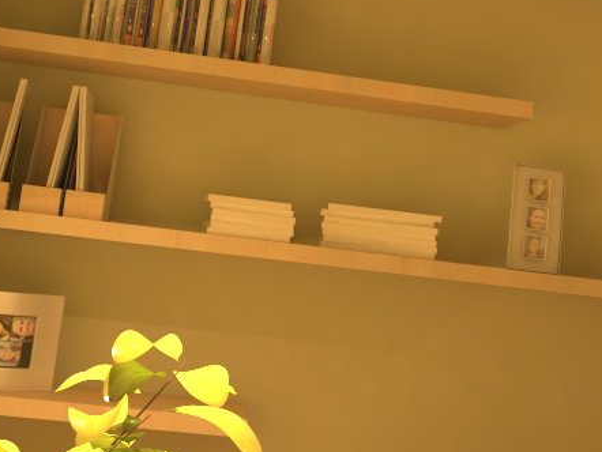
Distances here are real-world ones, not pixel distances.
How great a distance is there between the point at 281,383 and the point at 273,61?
0.81 metres

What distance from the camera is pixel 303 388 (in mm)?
3083

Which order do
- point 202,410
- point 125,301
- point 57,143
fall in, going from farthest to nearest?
point 125,301 > point 57,143 > point 202,410

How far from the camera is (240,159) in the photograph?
121 inches

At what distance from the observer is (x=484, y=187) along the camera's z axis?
3126mm

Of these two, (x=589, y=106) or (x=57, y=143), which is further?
(x=589, y=106)

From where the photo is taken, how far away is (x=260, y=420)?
3073 millimetres

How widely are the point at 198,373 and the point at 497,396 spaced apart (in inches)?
89.8

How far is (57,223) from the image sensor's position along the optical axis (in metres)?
2.74

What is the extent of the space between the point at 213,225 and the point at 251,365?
1.52 feet

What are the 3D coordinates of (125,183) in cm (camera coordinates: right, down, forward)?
(-43, -11, 305)

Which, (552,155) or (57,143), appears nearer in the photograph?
(57,143)

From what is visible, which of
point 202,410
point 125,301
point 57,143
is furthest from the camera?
point 125,301

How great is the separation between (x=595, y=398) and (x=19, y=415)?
1437mm

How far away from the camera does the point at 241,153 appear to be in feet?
10.1

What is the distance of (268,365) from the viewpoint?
308 centimetres

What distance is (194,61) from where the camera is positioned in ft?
9.06

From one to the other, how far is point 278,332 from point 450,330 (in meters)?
0.44

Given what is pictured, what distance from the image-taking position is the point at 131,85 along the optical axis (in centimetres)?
305

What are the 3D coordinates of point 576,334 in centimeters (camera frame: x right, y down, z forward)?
(72, 28, 314)

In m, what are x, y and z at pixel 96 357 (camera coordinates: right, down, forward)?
(-0.50, 0.32, 3.04)

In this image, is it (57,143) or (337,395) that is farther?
(337,395)

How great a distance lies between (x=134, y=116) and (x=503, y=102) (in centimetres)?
92
